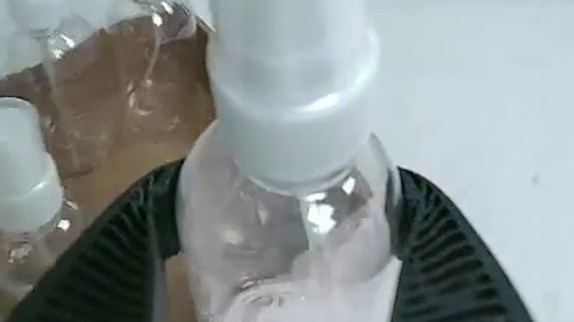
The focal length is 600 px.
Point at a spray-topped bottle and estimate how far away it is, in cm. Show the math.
Pixel: (64, 60)
Endpoints: (10, 68), (92, 28)
Size in pixels = sqrt((92 - 10)^2 + (68 - 28)^2) = 91 px
Real size: about 3.9 cm
Depth = focal length * real size / size in pixels = 600 * 3.9 / 91 = 25.7 cm
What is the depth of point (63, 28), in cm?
25.0
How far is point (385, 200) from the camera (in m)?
0.120
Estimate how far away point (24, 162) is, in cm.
17.8
